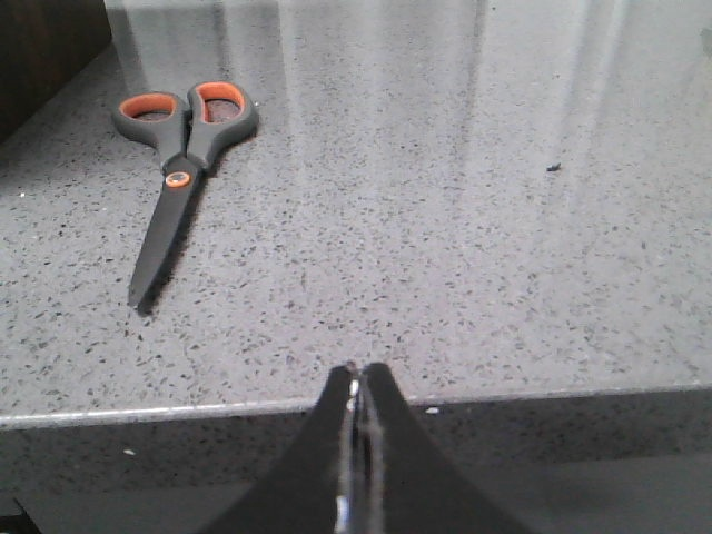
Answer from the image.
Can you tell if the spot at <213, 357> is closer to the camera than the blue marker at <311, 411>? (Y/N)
I can't answer that: there isn't a blue marker in the photo.
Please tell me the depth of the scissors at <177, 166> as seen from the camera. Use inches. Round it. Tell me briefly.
10 inches or so.
